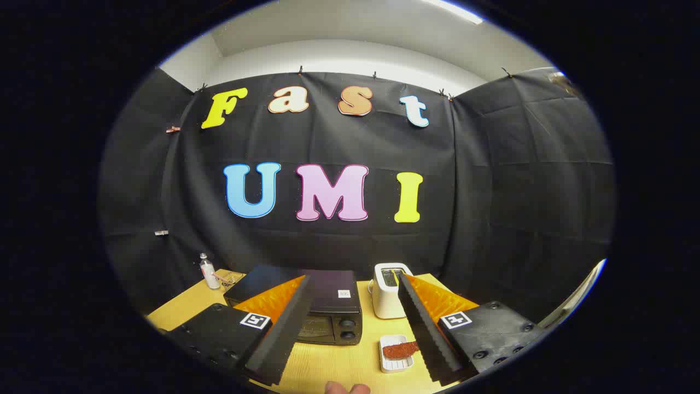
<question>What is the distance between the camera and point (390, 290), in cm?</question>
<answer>45.4 centimetres</answer>
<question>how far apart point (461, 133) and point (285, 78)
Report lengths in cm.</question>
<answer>125.1 centimetres</answer>
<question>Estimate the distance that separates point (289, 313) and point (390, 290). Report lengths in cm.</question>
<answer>45.0 centimetres</answer>
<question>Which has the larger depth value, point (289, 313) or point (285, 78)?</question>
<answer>point (285, 78)</answer>
